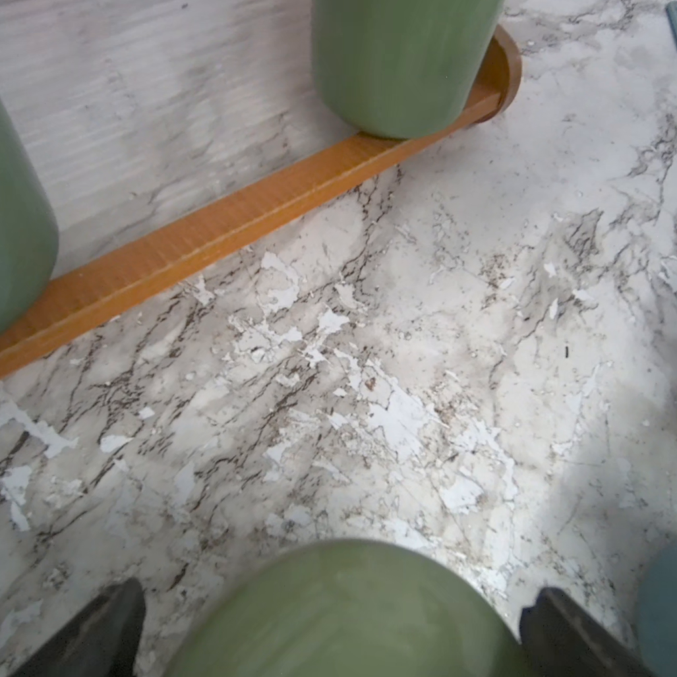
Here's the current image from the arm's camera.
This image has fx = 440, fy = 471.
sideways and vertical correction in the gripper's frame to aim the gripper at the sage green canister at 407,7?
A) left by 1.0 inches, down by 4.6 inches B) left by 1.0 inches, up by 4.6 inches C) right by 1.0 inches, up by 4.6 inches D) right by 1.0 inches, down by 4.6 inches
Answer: C)
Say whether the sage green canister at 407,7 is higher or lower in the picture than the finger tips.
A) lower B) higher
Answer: B)
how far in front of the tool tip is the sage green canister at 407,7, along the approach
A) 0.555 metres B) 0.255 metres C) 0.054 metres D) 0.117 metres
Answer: D)
